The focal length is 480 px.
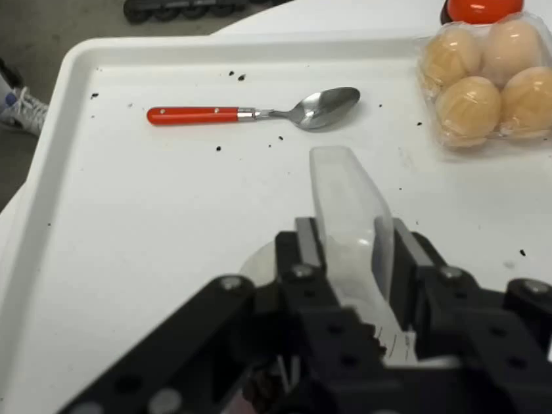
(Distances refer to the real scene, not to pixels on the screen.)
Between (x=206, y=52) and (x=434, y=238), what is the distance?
0.866ft

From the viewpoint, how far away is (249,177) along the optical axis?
411 mm

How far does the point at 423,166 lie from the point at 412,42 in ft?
0.39

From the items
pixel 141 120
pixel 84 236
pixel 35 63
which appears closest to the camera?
pixel 84 236

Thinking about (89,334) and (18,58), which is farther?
(18,58)

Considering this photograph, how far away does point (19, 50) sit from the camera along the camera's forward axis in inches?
58.32

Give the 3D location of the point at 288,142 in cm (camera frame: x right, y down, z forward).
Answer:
(1.0, -5.6, 42.2)

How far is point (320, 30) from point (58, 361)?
1.237ft

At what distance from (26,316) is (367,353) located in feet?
1.18

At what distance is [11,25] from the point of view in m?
1.53

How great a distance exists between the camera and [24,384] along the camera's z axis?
0.35m

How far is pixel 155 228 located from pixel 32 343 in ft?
0.42

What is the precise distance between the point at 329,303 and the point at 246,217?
11.07 inches

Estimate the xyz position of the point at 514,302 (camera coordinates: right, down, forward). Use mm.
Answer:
(58, 23, 121)

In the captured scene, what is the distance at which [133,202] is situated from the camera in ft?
1.35

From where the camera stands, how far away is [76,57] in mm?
441

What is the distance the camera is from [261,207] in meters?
0.40

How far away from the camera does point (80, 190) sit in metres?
0.42

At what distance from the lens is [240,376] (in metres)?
0.12

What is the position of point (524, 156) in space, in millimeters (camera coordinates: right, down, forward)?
(200, -41, 397)

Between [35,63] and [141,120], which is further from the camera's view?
[35,63]

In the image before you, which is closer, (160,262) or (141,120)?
(160,262)

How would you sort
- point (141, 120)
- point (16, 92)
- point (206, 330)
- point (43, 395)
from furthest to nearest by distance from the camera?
point (16, 92)
point (141, 120)
point (43, 395)
point (206, 330)
